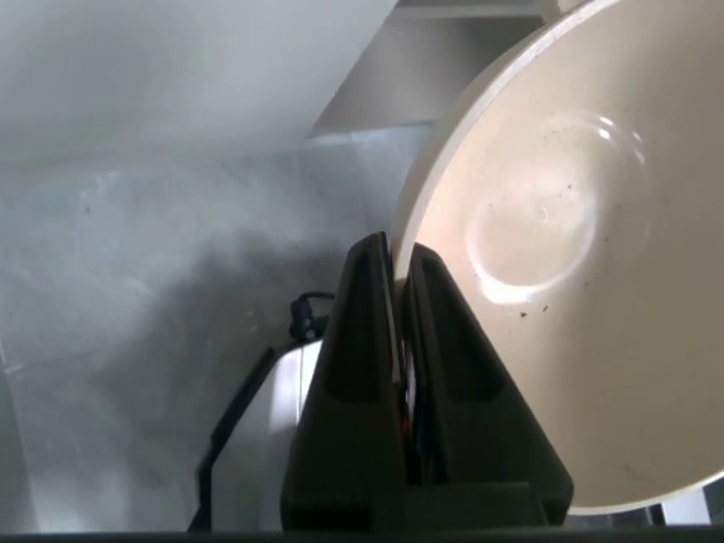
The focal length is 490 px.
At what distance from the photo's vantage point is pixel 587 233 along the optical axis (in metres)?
0.169

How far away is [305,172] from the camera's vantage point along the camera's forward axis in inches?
30.00

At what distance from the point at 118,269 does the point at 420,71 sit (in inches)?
20.11

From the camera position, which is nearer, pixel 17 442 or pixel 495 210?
pixel 495 210

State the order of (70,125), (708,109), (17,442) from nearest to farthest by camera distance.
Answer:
(708,109) < (70,125) < (17,442)

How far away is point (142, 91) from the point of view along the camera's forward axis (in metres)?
0.376

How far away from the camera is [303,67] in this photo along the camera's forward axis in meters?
0.405

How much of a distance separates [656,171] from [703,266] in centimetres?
3.5

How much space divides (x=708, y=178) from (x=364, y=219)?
2.127 ft

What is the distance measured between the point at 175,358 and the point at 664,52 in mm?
698

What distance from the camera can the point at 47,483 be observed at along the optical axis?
2.117ft

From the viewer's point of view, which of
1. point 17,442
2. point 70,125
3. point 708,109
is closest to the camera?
point 708,109

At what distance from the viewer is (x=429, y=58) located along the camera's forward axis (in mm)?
705

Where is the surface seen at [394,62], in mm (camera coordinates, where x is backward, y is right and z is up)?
(-689, 45, 292)

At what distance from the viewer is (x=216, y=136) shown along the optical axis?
520mm

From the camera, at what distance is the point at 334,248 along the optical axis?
782 mm

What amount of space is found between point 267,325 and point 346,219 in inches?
8.10

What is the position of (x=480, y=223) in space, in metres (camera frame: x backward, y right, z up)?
(-0.158, 0.038, 0.015)

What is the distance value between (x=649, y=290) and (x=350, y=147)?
66.2cm

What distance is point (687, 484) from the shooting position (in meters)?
0.145

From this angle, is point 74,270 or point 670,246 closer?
point 670,246

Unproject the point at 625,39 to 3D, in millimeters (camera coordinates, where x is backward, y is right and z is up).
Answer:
(-130, 69, 61)
